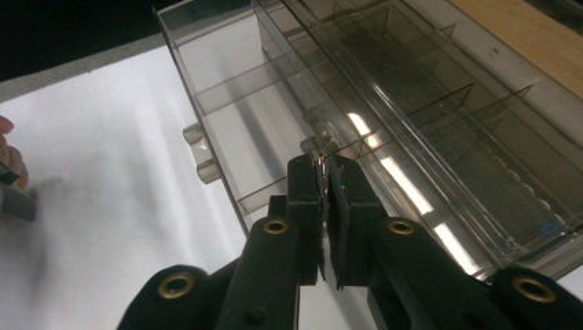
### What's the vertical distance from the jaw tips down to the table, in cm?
About 10.6 cm.

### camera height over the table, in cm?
About 20.8 cm.

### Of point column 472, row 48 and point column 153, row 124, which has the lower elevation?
Point column 153, row 124.

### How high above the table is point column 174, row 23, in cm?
About 8.5 cm.

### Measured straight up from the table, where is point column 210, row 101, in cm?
About 7.7 cm.

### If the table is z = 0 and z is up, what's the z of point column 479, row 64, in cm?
About 4.6 cm.

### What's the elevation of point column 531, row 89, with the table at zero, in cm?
About 5.4 cm.

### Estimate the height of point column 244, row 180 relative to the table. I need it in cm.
About 0.0 cm.

